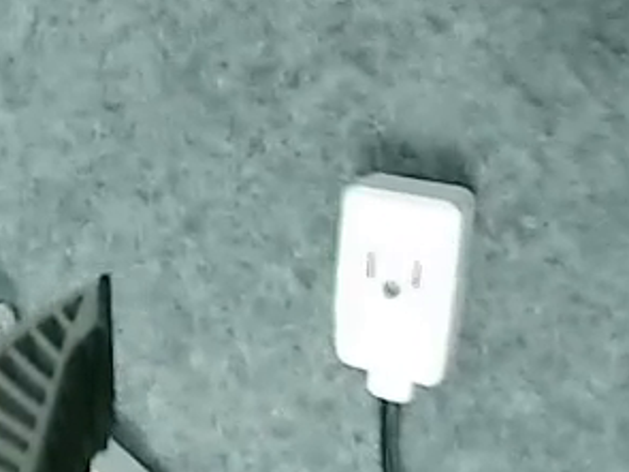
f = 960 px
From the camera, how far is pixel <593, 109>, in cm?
24.2 cm.
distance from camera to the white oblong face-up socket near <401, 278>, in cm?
24.8 cm from the camera.
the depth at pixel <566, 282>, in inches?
Its depth is about 10.0 in.
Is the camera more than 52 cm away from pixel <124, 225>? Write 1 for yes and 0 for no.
0
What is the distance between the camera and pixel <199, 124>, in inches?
Roughly 11.2 in from the viewpoint.
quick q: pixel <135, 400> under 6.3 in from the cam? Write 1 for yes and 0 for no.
0
